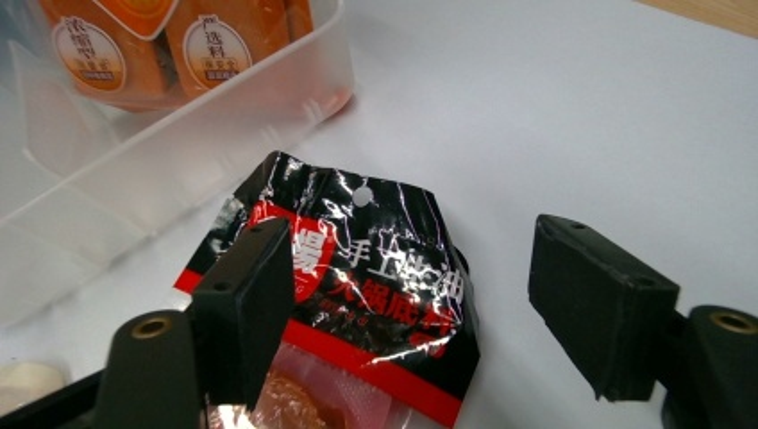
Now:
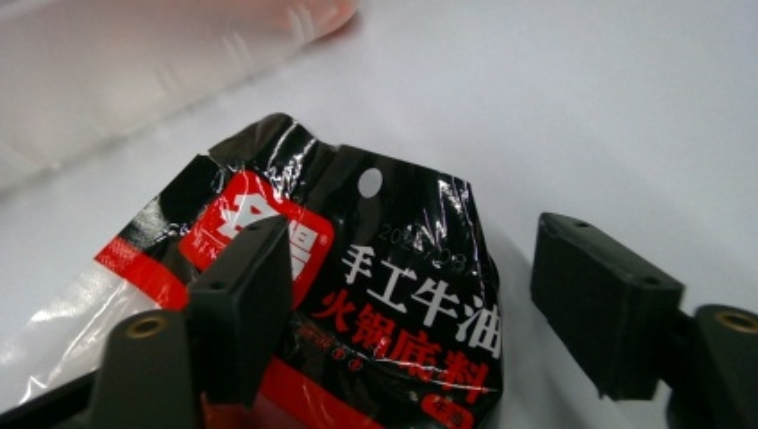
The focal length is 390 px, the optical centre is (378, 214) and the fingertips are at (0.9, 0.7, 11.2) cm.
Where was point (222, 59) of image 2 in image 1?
[260, 144]
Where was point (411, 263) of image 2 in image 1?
[397, 246]
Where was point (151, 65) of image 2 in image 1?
[213, 155]
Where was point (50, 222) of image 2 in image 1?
[153, 271]
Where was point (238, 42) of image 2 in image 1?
[271, 130]
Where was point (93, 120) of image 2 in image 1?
[179, 198]
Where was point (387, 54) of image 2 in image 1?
[377, 120]
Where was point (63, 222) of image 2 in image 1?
[160, 269]
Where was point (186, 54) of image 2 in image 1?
[237, 144]
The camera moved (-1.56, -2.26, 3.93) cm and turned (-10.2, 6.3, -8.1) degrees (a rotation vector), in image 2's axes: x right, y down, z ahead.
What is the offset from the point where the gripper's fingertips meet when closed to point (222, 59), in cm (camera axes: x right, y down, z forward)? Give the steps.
Match in image 1: (260, 144)
Lens distortion: small
Without the rotation = (260, 144) rotated by (10.2, -6.3, 8.1) degrees = (221, 44)
Disparity in y = 44 − 59 = -15 px
Pixels from centre = 44 − 214 = -170 px
Depth = (focal length × move down − pixels from centre × move ahead) ÷ disparity = (390 × (-2.26) − (-170) × 3.93) ÷ (-15) = (-881.4 − (-668.1)) ÷ (-15) = -213.3 ÷ (-15) = 14.2 cm
Right of the camera = (x − centre x) × depth ÷ focal length = (222 − 378) × 14.2 ÷ 390 = -5.7 cm
Down from the camera = (y − centre y) × depth ÷ focal length = (59 − 214) × 14.2 ÷ 390 = -5.6 cm
Offset = (right, down, depth) − fingertips = (-5.7, -5.6, 14.2) − (0.9, 0.7, 11.2) = (-6.6, -6.3, 3.0) cm
Between the fingers? no
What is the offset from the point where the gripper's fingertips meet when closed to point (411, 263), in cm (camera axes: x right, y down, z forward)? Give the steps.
Match in image 1: (397, 246)
Lens distortion: small
Without the rotation = (397, 246) rotated by (10.2, -6.3, 8.1) degrees = (354, 176)
Disparity in y = 176 − 263 = -87 px
Pixels from centre = 176 − 214 = -38 px
Depth = (focal length × move down − pixels from centre × move ahead) ÷ disparity = (390 × (-2.26) − (-38) × 3.93) ÷ (-87) = (-881.4 − (-149.34)) ÷ (-87) = -732.06 ÷ (-87) = 8.4 cm
Right of the camera = (x − centre x) × depth ÷ focal length = (411 − 378) × 8.4 ÷ 390 = 0.7 cm
Down from the camera = (y − centre y) × depth ÷ focal length = (263 − 214) × 8.4 ÷ 390 = 1.1 cm
Offset = (right, down, depth) − fingertips = (0.7, 1.1, 8.4) − (0.9, 0.7, 11.2) = (-0.2, 0.4, -2.8) cm
Between the fingers? maybe
